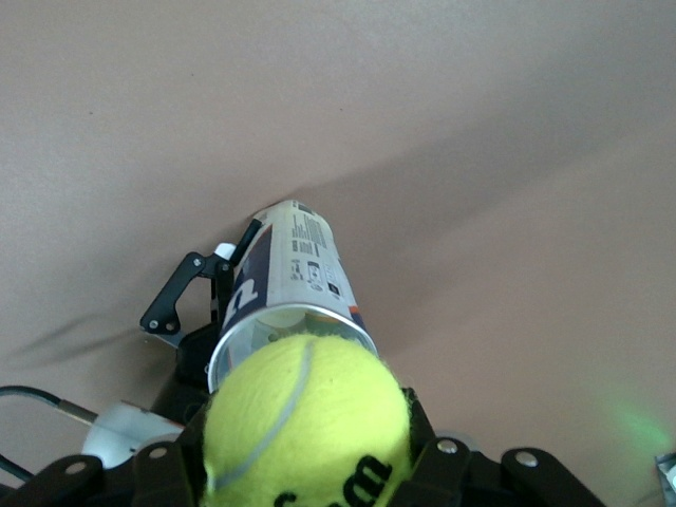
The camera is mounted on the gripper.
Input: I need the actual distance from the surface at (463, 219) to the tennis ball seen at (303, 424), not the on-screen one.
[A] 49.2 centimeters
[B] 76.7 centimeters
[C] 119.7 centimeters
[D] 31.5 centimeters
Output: [D]
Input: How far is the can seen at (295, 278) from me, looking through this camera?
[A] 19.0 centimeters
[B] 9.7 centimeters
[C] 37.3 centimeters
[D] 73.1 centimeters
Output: [A]
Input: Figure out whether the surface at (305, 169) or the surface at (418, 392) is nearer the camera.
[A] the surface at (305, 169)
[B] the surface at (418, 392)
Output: [A]
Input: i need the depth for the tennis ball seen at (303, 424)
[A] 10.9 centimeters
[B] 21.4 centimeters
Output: [A]
